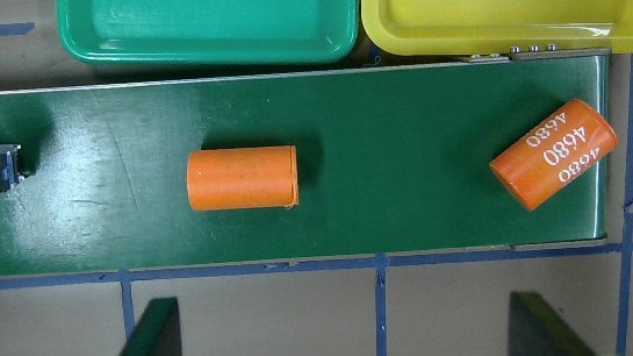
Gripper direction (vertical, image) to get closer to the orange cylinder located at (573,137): up.
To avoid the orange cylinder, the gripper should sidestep left.
